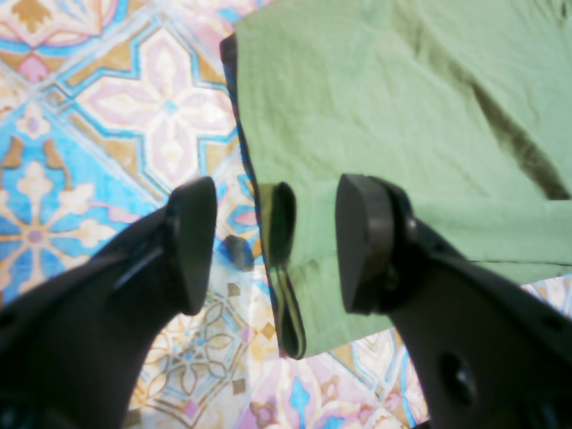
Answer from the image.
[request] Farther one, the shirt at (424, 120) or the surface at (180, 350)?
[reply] shirt at (424, 120)
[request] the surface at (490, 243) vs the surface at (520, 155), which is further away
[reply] surface at (520, 155)
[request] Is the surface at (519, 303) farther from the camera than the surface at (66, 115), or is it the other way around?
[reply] surface at (66, 115)
